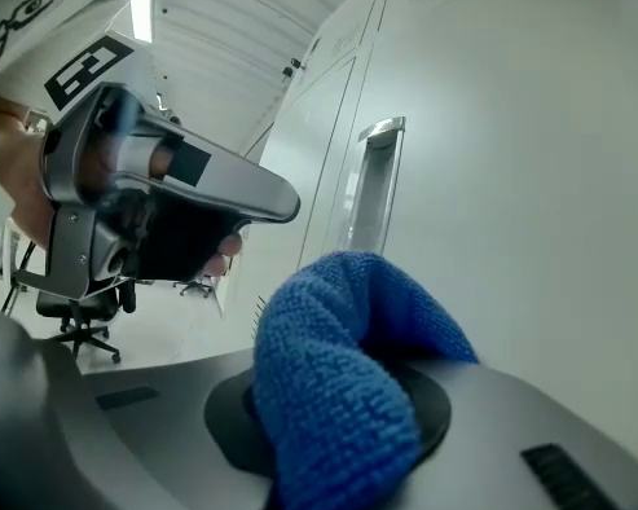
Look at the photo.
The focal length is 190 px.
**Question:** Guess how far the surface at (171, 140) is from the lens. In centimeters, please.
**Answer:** about 7.5 cm

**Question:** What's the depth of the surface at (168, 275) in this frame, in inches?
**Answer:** about 4.5 in

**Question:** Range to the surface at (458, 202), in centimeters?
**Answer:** about 7.4 cm

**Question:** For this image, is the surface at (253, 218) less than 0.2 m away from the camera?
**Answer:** yes

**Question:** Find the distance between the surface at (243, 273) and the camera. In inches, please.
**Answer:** about 12.8 in

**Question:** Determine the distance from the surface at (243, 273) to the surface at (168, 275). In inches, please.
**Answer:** about 8.4 in

